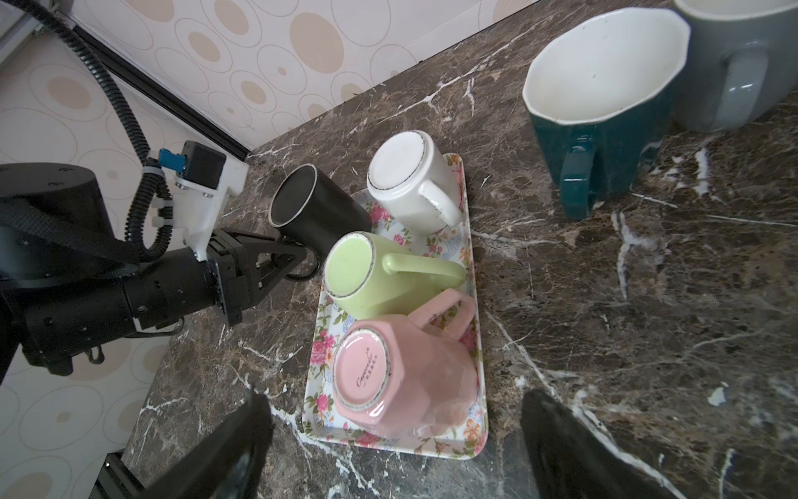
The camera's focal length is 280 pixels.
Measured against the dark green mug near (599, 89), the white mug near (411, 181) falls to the left in the image.
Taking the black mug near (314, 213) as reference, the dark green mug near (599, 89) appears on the right side in the photo.
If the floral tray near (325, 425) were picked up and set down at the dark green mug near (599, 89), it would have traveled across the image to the right.
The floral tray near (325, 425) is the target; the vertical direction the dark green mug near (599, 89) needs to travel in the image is down.
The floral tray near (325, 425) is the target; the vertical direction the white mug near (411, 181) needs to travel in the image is down.
